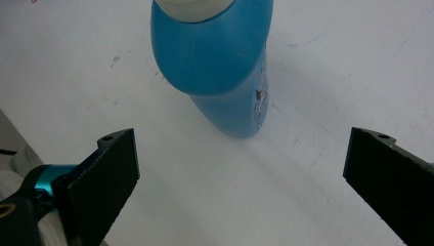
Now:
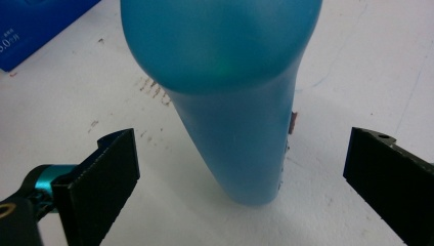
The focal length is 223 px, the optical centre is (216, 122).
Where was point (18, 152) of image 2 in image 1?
[57, 80]
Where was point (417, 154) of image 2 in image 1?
[373, 111]
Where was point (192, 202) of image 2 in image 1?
[195, 131]
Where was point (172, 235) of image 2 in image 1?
[180, 152]
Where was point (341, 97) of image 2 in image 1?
[329, 56]
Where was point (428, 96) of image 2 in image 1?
[403, 63]
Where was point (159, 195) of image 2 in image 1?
[170, 124]
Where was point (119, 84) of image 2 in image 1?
[134, 23]
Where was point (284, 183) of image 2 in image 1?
[265, 124]
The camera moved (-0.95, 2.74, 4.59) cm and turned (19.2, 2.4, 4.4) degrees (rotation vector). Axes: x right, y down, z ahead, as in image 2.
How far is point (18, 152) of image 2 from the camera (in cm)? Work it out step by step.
Match in image 1: (57, 80)
Lens distortion: small
Without the rotation = (57, 80) rotated by (-19.2, -2.4, -4.4) degrees = (42, 168)
Shift in x = 42 - 18 = 24 px
Pixels from centre = 42 - 216 = -174 px
Depth = (focal length × move right - pixels from centre × move ahead) / shift = (223 × (-0.95) - (-174) × 4.59) / 24 = (-211.85 - (-798.66)) / 24 = 586.81 / 24 = 24.5 cm
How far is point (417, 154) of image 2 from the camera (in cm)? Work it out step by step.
Match in image 1: (373, 111)
Lens distortion: small
Without the rotation = (373, 111) rotated by (-19.2, -2.4, -4.4) degrees = (366, 175)
Shift in x = 366 - 417 = -51 px
Pixels from centre = 366 - 216 = 150 px
Depth = (focal length × move right - pixels from centre × move ahead) / shift = (223 × (-0.95) - 150 × 4.59) / (-51) = (-211.85 - 688.5) / (-51) = -900.35 / (-51) = 17.7 cm
